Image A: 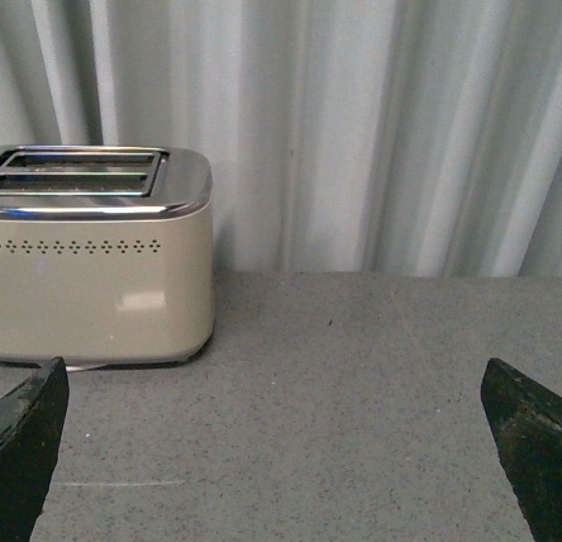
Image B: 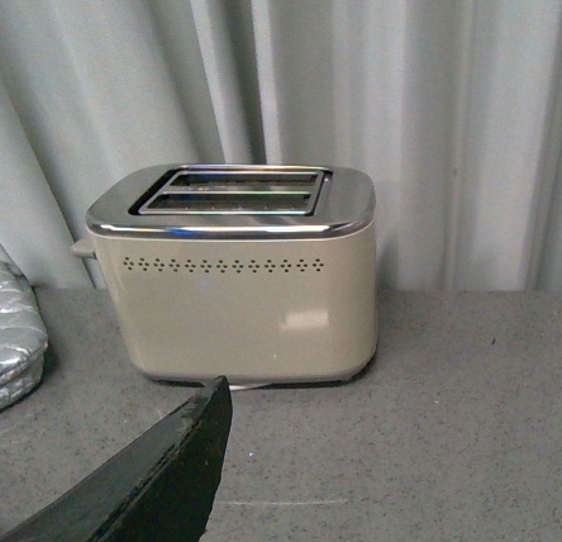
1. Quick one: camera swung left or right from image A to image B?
left
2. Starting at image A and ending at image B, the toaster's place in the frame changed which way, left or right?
right
